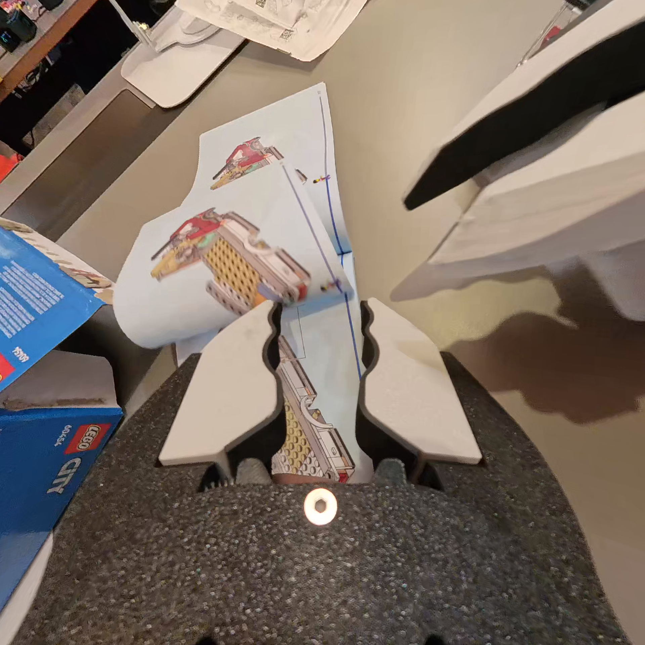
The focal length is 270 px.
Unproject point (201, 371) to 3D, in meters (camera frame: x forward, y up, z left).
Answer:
(0.084, -0.015, 0.038)

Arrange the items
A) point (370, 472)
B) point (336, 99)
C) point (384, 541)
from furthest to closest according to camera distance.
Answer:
point (336, 99) → point (370, 472) → point (384, 541)

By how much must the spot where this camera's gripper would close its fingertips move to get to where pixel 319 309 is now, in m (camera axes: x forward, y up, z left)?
(0.016, -0.002, 0.001)

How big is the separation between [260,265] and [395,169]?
0.123 m

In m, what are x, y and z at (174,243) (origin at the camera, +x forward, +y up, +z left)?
(0.172, 0.050, 0.094)

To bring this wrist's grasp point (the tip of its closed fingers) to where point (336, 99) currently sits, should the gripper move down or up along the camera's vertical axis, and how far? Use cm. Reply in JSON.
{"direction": "up", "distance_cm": 17.6}

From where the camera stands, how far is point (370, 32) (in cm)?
23.5

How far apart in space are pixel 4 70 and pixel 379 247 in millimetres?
1591

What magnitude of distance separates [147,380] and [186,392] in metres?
0.155

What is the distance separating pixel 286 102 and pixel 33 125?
157.5cm

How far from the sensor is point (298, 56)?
243 millimetres

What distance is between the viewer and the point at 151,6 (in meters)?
1.477

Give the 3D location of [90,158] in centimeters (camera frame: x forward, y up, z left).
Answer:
(31.4, 19.0, 27.0)

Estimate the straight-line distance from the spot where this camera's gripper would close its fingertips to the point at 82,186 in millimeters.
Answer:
342

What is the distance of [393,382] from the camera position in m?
0.081

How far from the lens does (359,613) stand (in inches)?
1.51

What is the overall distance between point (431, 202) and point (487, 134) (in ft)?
0.295

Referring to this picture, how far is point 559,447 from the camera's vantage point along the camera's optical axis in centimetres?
12.3

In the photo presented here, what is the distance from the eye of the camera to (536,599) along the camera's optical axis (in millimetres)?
40

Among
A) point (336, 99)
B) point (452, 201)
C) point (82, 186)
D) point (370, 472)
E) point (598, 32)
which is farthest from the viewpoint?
point (82, 186)

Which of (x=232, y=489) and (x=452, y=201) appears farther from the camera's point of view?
(x=452, y=201)

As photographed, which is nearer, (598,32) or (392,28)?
(598,32)

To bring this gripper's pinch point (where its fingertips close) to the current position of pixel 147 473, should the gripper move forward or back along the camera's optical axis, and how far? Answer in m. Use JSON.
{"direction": "back", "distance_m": 0.086}

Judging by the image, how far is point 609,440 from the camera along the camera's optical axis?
4.67 inches

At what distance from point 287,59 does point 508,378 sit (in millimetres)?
330

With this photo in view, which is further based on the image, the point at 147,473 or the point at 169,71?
the point at 169,71

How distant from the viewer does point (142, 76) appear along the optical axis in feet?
1.061
